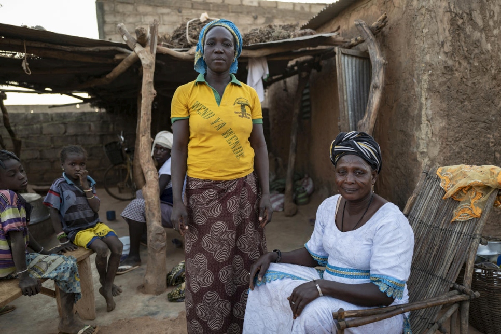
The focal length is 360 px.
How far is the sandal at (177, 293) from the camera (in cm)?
318.4
